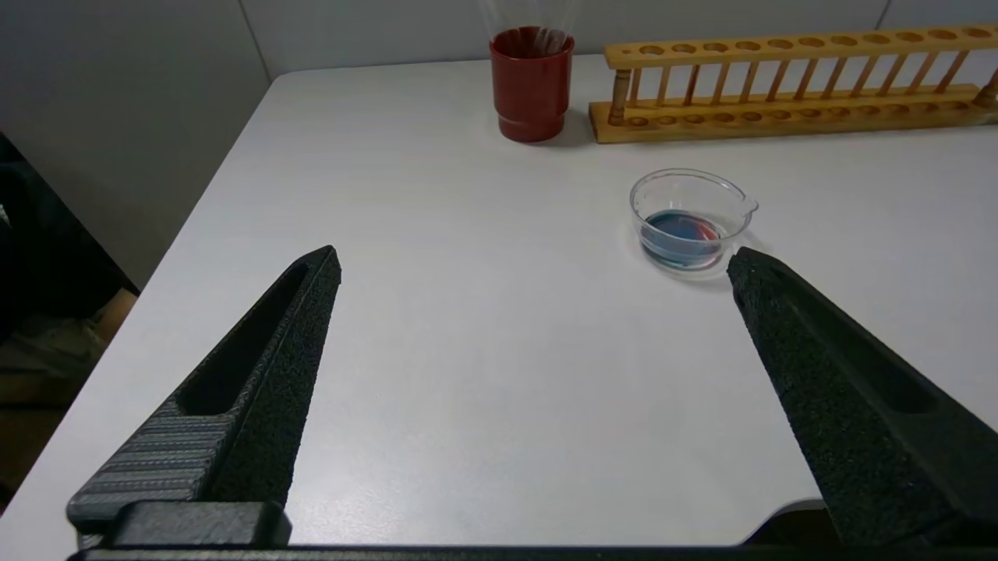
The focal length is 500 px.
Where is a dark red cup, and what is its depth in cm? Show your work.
Position in the image: (532, 79)
Edges: (493, 80), (568, 88)
Span in the image = √((568 − 493)² + (88 − 80)²) = 75 px
Actual span ≈ 7.3 cm
Distance = focal length × actual span / span in the image = 500 × 7.3 / 75 = 48.7 cm
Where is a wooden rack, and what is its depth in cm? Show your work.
Position in the image: (913, 106)
Edges: (791, 35), (797, 134)
Span in the image = √((797 − 791)² + (134 − 35)²) = 99 px
Actual span ≈ 9.6 cm
Distance = focal length × actual span / span in the image = 500 × 9.6 / 99 = 48.5 cm
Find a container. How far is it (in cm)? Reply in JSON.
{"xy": [691, 207], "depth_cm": 42.6}
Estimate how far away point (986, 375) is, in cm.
30.7
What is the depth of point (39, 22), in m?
0.625
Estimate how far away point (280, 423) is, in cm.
8.8
